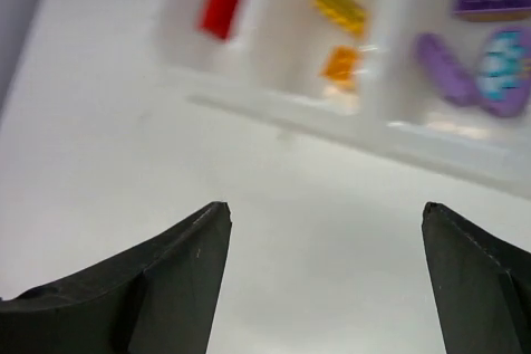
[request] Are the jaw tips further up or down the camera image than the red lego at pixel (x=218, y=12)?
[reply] In the camera image, the jaw tips appear further down.
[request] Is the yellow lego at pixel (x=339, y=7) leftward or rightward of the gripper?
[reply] In this image, the yellow lego at pixel (x=339, y=7) sits on the gripper's right.
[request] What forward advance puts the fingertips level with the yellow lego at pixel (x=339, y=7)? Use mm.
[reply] The approach-axis offset between the TCP and the yellow lego at pixel (x=339, y=7) is 259 millimetres.
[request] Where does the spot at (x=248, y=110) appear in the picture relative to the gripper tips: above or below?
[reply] In the picture, the spot at (x=248, y=110) is above the gripper tips.
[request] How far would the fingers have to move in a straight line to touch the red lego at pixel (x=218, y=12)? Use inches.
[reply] The red lego at pixel (x=218, y=12) is located 14.0 inches from the end effector's fingertips.
